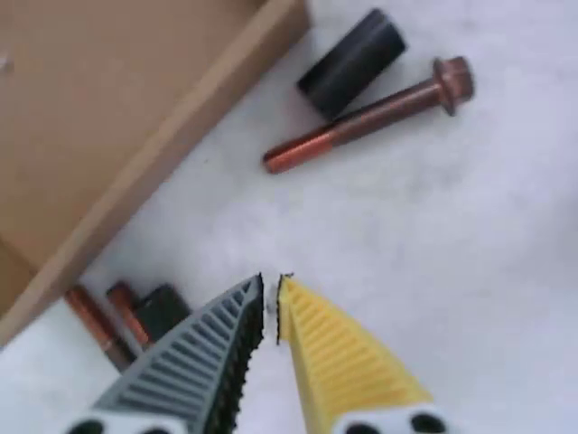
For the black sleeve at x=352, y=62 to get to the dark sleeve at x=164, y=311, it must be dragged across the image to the left.
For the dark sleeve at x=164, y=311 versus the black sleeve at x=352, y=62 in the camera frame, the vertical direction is down.
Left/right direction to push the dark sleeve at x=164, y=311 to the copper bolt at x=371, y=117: right.
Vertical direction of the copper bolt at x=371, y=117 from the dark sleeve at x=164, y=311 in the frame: up
